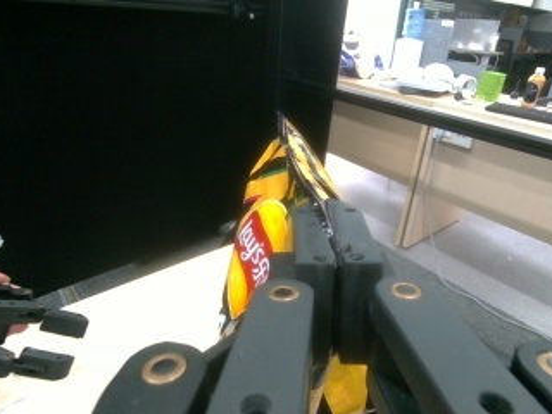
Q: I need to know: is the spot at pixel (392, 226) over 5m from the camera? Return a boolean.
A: False
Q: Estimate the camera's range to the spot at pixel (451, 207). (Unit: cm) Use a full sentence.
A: The estimated depth of the spot at pixel (451, 207) from the camera is 204.7cm.
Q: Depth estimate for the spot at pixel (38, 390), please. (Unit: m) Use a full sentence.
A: Measured from the camera, the spot at pixel (38, 390) is 0.423m away.
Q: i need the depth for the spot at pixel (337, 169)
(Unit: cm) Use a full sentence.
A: The camera is separated from the spot at pixel (337, 169) by 281.6cm.
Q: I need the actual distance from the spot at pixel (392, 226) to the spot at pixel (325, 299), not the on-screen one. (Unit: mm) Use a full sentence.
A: The distance from the spot at pixel (392, 226) to the spot at pixel (325, 299) is 2121mm.
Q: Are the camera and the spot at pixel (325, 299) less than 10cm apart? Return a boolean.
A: True
